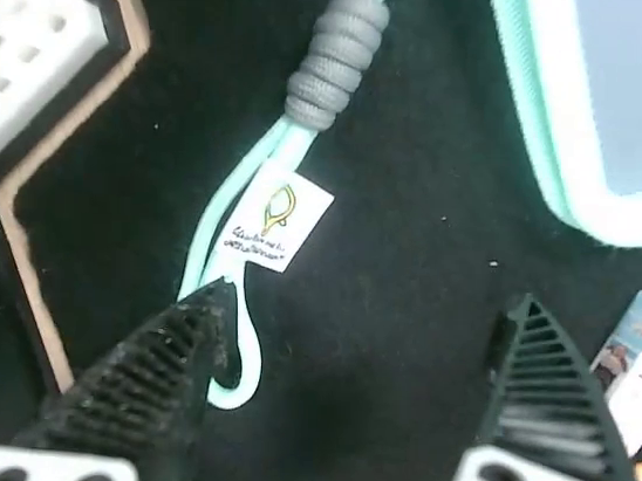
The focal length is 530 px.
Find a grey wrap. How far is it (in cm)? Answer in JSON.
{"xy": [340, 39], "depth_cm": 14.0}
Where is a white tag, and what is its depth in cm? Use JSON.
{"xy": [274, 226], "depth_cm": 15.9}
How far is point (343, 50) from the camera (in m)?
0.140
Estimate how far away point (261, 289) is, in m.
0.165
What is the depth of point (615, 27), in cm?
15.1
